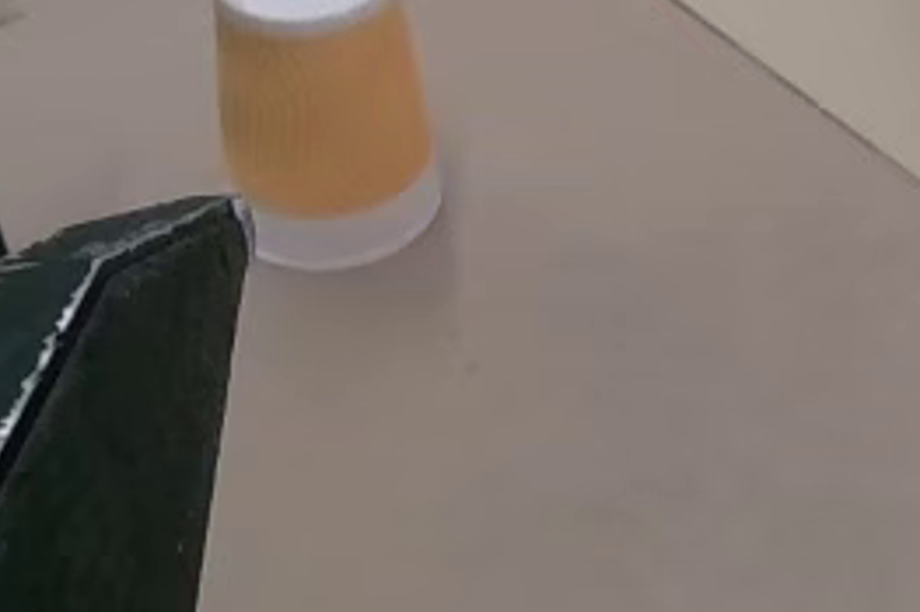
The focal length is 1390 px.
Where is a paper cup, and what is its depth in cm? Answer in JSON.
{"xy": [327, 127], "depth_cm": 41.3}
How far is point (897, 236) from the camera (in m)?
0.456
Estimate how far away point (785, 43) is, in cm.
55.1
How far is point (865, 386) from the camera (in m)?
0.401
